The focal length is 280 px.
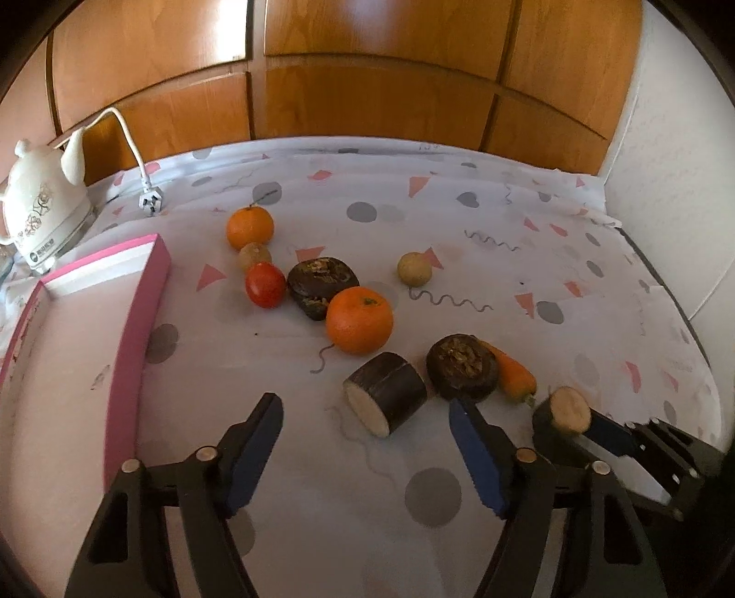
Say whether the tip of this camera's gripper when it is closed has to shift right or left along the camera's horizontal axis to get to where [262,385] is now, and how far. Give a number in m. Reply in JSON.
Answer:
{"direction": "left", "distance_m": 0.056}

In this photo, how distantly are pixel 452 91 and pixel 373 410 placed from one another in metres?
0.465

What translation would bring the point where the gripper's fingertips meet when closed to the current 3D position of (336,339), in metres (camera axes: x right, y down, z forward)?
(-0.015, -0.024, 0.024)

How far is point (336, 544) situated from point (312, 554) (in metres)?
0.013

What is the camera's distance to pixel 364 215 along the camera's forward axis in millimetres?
261

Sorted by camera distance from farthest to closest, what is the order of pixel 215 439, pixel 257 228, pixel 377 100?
pixel 377 100 → pixel 257 228 → pixel 215 439

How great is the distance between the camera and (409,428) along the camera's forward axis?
139mm

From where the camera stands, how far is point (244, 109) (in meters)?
0.292

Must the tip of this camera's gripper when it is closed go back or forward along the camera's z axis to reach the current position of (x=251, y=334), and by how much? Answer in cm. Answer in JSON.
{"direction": "forward", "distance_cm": 3.4}

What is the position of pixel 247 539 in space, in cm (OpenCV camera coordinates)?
(-5.4, 10.1, 9.2)

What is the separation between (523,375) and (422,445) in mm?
74

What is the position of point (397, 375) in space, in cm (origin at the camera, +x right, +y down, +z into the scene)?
(1.5, 2.5, 12.4)

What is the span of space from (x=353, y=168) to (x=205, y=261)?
0.742 feet

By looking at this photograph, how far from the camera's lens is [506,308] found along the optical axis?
0.206 m

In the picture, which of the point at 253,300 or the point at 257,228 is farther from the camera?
the point at 257,228

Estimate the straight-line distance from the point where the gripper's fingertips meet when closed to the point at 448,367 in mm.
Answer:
49

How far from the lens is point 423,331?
0.601ft

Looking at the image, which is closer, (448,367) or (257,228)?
(448,367)

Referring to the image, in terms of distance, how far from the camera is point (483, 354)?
0.150 meters

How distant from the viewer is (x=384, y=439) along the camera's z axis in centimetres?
13.4

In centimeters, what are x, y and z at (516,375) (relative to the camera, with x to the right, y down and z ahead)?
(9.1, 3.3, 14.9)

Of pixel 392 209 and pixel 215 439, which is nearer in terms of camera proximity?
pixel 215 439

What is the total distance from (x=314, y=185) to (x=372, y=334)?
0.189 metres

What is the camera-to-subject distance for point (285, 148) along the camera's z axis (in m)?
0.340

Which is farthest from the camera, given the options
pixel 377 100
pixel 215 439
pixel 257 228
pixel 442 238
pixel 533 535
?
pixel 377 100

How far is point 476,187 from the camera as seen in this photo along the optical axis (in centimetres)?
29.7

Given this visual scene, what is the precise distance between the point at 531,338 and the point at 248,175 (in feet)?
1.152
